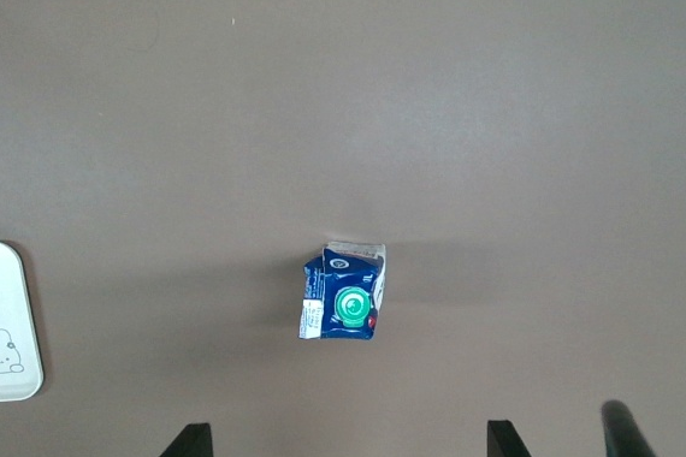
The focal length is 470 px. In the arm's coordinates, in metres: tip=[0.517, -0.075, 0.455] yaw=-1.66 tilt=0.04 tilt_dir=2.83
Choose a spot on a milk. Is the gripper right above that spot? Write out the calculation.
Milk: at (343, 294)
Spot straight below the gripper: (368, 278)
Error right in the image ~ -0.023 m
Error up in the image ~ -0.012 m
Image right, in the arm's axes = (cos(yaw), sin(yaw)) = (cos(-1.66), sin(-1.66)) = (-0.089, -0.996)
Image up, in the arm's axes = (-sin(yaw), cos(yaw)) = (0.996, -0.089)
Move = error right * image right + error up * image up = -0.023 * (-0.089, -0.996) + (-0.012) * (0.996, -0.089) = (-0.010, 0.024) m
Goal = tip + move = (0.517, -0.075) + (-0.010, 0.024) = (0.507, -0.051) m
Length of the move = sqrt((-0.010)**2 + 0.024**2) = 0.026 m
Lined up (within 0.02 m)? 0.026 >= 0.02, so no
